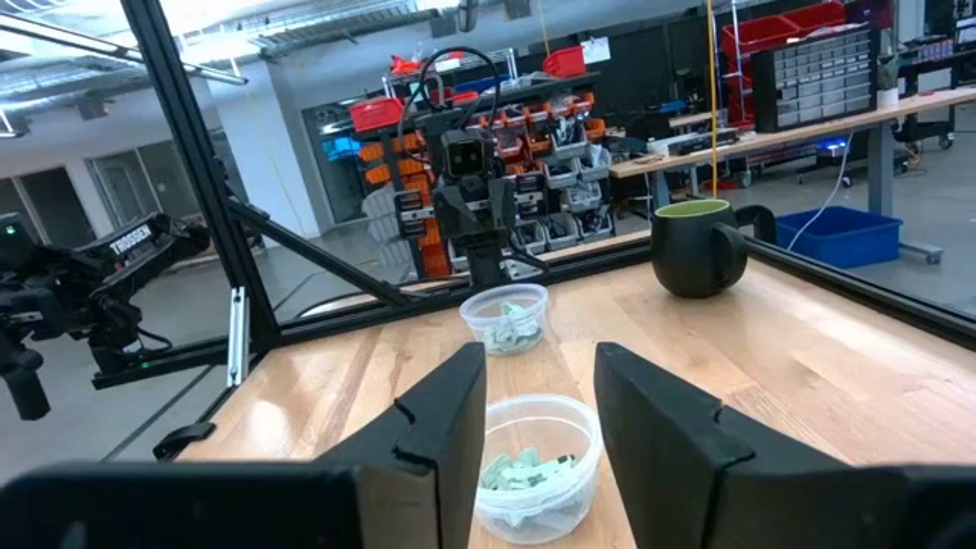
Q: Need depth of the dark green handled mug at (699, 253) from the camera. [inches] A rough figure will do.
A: ~22in.
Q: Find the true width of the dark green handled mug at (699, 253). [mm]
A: ~104mm.
